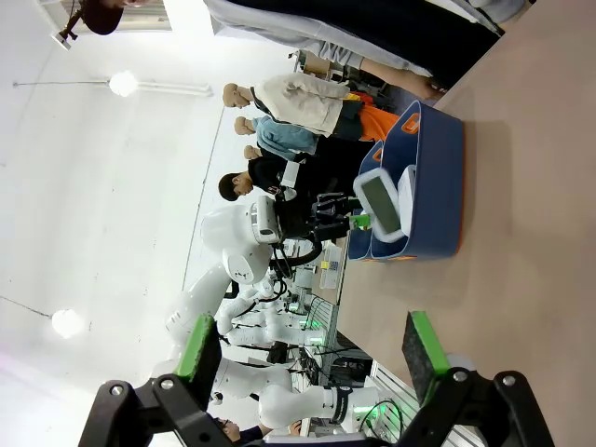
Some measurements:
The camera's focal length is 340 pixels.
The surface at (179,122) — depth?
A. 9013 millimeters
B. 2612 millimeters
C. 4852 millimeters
C
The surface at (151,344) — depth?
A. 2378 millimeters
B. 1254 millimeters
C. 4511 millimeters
C
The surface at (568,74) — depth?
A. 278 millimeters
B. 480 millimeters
A
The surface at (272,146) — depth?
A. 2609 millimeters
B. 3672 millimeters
A
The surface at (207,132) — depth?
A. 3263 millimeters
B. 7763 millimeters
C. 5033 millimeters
C
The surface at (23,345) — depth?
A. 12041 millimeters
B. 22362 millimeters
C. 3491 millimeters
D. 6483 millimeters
C
